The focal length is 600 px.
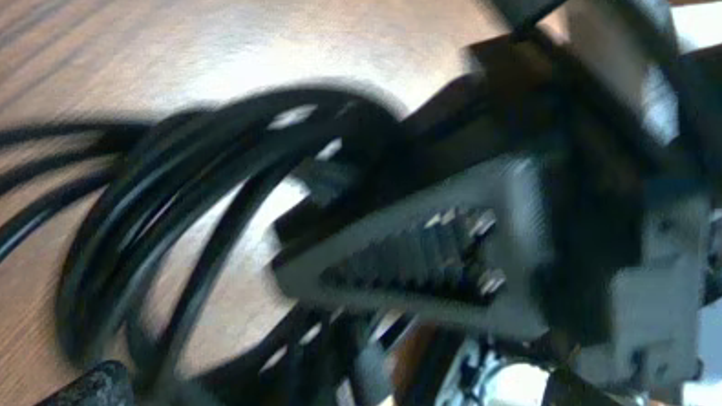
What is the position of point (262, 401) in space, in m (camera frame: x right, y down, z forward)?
(-0.030, 0.061, 0.183)

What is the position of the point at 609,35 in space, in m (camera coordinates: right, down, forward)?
(0.056, -0.038, 0.134)

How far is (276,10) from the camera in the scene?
12.82 inches

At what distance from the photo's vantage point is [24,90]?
9.19 inches

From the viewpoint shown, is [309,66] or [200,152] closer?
[200,152]

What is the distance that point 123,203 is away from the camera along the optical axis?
0.480ft

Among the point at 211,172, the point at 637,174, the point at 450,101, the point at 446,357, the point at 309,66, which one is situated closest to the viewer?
the point at 637,174

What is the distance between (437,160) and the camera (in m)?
0.155

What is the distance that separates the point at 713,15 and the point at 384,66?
21.81 inches

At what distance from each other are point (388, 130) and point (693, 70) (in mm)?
75

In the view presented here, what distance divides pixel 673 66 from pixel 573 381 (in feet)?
0.265

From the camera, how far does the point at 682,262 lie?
5.08 inches

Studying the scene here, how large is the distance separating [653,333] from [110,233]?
13.4cm

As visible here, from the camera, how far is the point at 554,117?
145 millimetres

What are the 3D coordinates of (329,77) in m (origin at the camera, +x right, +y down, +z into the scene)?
(-0.019, -0.076, 0.359)

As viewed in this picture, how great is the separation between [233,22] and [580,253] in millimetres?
226

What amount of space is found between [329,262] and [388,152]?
1.35 inches

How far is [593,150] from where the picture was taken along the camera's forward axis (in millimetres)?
136

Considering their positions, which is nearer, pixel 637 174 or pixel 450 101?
pixel 637 174

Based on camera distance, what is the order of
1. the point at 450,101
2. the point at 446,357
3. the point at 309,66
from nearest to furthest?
the point at 450,101, the point at 309,66, the point at 446,357

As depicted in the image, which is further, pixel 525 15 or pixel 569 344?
pixel 569 344

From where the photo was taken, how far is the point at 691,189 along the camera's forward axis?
0.119m

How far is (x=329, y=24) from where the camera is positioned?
35.6cm
